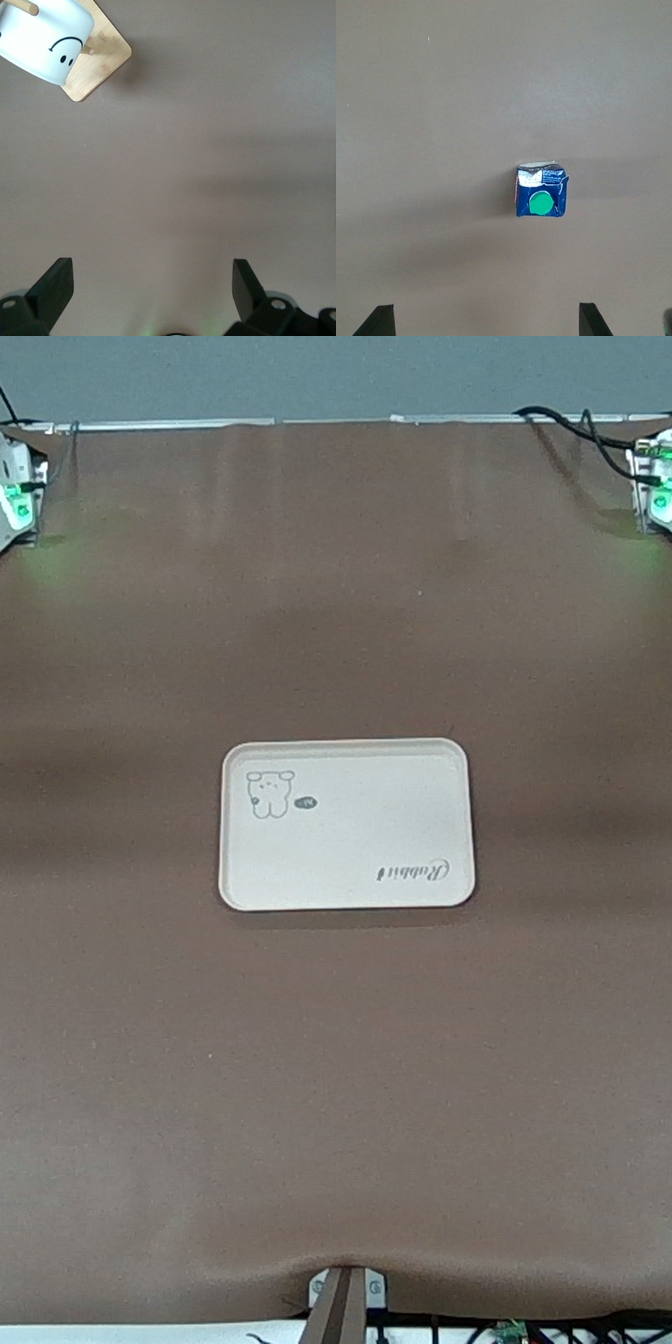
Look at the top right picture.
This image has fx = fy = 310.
**Question:** How far do the fingertips need to slide left or right to match up with the milk @ (540,194)? Tell me briefly.
**Answer:** 0.058 m to the right.

**Question:** How far away from the viewer does the milk @ (540,194) sit? Tell me briefly.
**Answer:** About 0.423 m.

